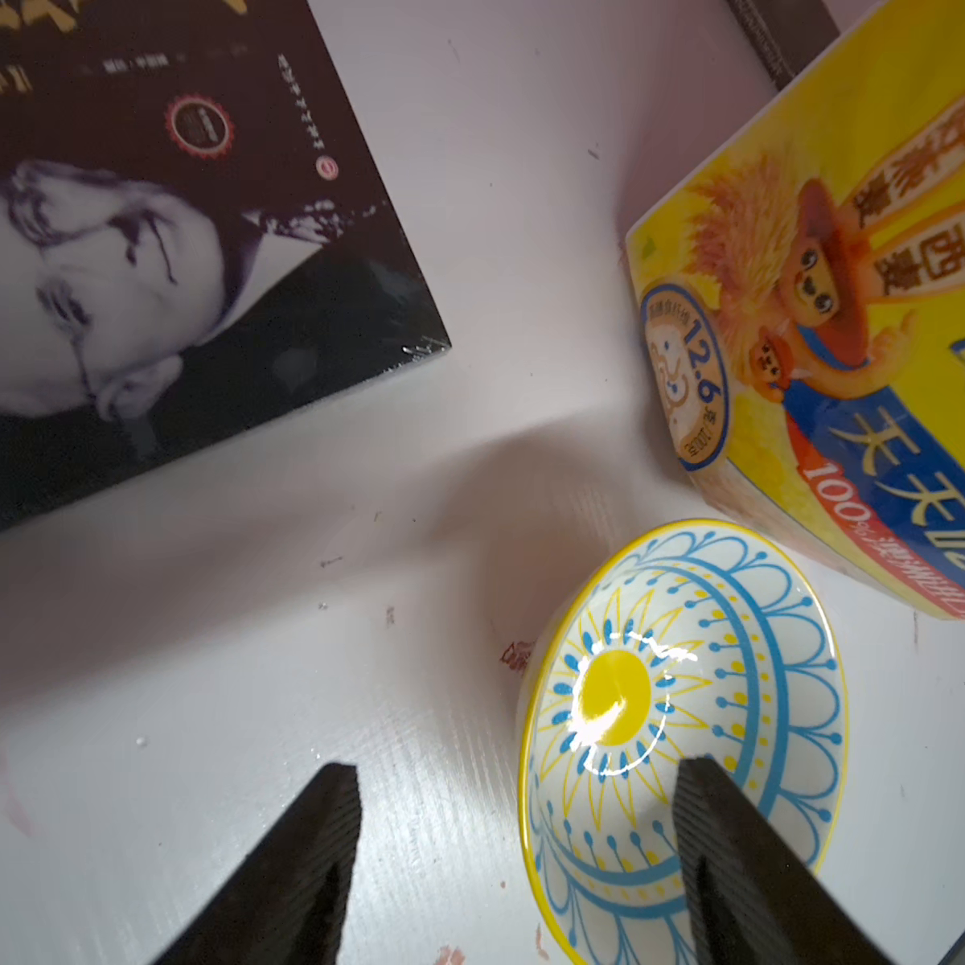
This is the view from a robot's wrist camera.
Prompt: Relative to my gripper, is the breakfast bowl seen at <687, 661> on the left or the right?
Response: right

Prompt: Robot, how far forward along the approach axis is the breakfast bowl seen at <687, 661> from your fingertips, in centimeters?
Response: around 9.2 centimeters

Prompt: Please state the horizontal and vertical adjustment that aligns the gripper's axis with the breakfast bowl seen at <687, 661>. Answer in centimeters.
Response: right 6.4 centimeters and down 6.3 centimeters

